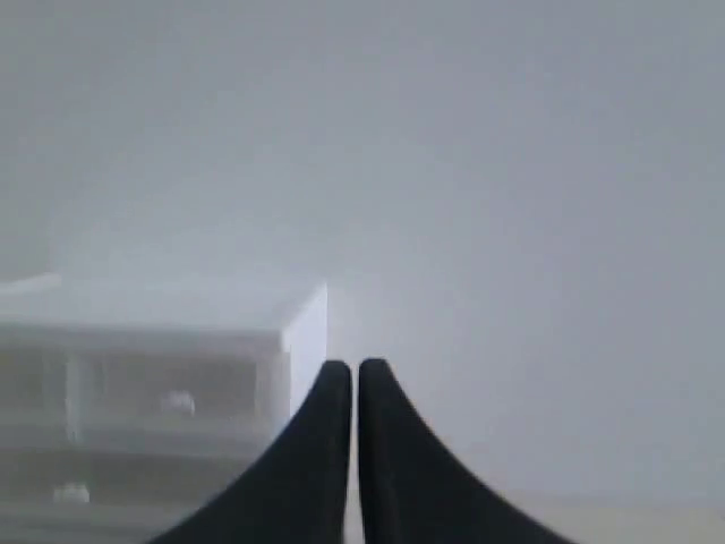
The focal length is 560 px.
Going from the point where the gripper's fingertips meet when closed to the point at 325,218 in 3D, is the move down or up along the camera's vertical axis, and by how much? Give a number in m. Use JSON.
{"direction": "up", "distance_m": 0.067}

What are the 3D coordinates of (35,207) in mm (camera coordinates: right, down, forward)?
(-377, -48, 654)

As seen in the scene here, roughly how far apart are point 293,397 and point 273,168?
0.899ft

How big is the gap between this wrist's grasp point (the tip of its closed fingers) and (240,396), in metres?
0.35

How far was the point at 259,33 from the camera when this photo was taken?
60.8 centimetres

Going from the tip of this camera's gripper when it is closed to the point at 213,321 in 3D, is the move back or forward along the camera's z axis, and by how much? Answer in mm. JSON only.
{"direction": "forward", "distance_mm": 361}

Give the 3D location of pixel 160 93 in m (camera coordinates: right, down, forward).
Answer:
(-0.223, -0.173, 0.625)

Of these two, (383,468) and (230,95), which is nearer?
(383,468)

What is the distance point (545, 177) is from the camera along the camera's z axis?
616 mm

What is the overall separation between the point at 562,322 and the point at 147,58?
0.55 m

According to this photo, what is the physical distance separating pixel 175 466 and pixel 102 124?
15.36 inches

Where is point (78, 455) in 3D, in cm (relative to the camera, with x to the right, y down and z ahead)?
(-23.1, 16.8, 46.1)

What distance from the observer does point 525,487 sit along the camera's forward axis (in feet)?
2.17

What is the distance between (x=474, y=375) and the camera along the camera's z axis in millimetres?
650

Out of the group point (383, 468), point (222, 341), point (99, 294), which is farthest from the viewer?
point (99, 294)

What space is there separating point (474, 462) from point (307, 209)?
35.6 centimetres

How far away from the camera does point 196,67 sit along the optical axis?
61.8cm

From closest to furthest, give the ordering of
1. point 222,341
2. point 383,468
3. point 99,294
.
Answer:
point 383,468, point 222,341, point 99,294

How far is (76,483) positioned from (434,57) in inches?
20.70

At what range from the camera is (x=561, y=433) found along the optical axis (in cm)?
65.1

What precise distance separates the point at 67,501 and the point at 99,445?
56 millimetres

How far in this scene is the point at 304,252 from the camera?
64.3 centimetres

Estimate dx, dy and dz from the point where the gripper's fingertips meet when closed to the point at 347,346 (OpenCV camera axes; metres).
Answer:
(-0.016, 0.082, 0.535)

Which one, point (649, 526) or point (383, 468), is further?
point (649, 526)

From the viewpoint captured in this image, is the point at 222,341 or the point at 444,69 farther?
the point at 444,69

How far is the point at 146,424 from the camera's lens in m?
0.46

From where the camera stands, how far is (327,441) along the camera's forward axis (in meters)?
0.08
